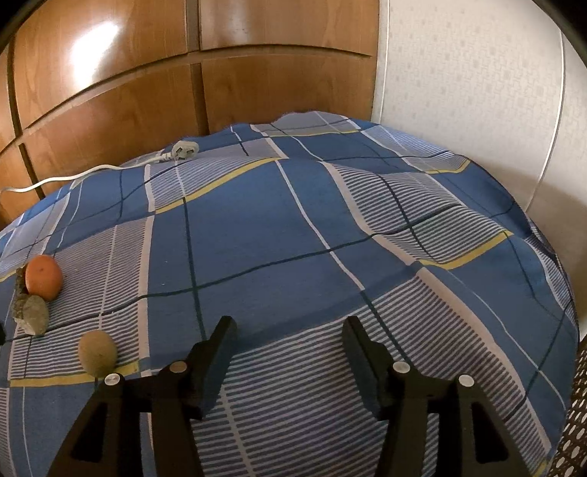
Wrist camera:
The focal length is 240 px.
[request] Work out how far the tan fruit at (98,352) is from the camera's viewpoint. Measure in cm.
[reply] roughly 7.9 centimetres
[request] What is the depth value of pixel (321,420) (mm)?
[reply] roughly 80 millimetres
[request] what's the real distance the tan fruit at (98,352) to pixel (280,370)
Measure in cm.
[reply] roughly 9.8 centimetres
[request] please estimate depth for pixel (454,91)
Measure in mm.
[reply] roughly 286 millimetres
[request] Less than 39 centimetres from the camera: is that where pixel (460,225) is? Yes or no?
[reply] yes
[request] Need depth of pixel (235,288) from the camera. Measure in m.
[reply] roughly 0.138 metres
